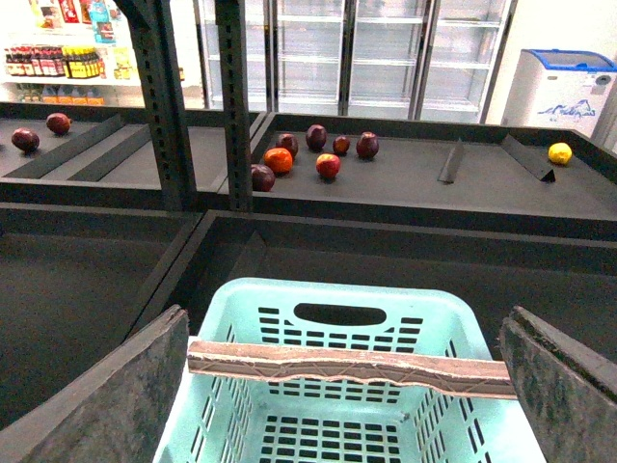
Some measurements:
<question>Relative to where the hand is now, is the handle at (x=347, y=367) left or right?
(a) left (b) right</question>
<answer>b</answer>
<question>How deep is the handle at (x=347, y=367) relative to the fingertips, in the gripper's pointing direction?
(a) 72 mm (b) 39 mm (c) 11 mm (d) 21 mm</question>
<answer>a</answer>
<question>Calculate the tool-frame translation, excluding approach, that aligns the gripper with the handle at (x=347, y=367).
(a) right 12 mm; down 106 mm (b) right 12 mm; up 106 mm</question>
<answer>a</answer>
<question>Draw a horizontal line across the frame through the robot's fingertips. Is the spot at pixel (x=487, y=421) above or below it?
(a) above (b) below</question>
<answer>b</answer>
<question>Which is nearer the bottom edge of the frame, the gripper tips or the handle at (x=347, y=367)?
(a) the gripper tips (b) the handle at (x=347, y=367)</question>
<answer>b</answer>
